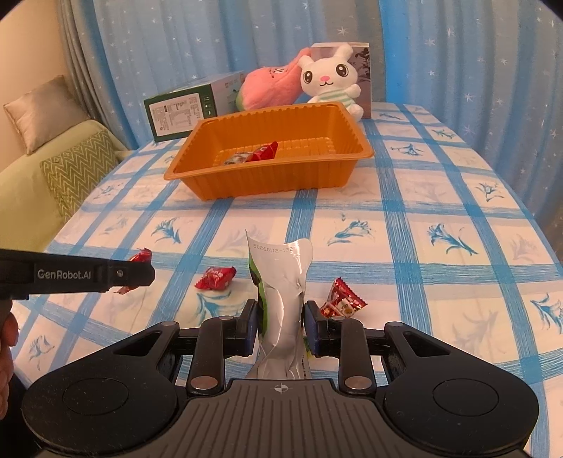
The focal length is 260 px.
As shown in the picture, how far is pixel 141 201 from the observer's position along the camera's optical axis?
1.318ft

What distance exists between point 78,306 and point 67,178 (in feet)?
3.35

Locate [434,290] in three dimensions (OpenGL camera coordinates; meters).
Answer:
(0.145, -0.044, -0.216)

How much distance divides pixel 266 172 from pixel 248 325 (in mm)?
255

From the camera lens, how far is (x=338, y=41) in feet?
1.86

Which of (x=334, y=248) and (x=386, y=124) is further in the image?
(x=386, y=124)

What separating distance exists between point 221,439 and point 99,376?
37mm

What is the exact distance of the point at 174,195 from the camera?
39.8 cm

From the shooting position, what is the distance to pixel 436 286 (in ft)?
0.71

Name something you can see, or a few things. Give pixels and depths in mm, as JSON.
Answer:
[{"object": "orange tray", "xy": [267, 179], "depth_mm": 336}]

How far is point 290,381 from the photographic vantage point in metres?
0.06

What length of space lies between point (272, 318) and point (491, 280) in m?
0.24

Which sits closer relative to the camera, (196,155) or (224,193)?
(224,193)

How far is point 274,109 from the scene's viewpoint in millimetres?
435

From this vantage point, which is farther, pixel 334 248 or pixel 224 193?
pixel 224 193

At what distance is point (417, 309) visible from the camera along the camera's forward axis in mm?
206

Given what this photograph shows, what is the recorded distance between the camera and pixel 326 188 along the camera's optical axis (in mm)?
355

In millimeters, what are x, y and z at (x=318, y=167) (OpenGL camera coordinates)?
(48, 96, -318)
